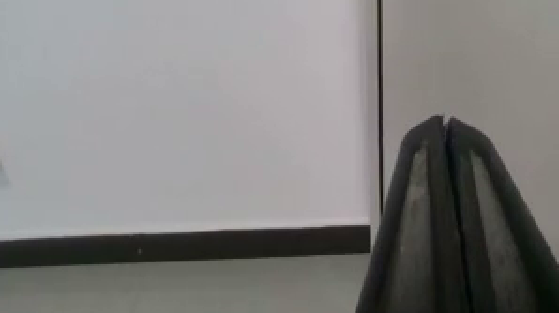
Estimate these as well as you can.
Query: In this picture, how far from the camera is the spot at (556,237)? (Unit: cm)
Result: 57.1
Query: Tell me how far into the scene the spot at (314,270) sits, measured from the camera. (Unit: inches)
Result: 39.4
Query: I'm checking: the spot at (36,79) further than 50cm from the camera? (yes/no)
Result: yes
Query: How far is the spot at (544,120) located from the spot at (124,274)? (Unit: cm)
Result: 77.0
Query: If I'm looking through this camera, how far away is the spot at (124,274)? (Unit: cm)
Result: 104.7
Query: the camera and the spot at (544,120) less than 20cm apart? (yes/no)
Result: no
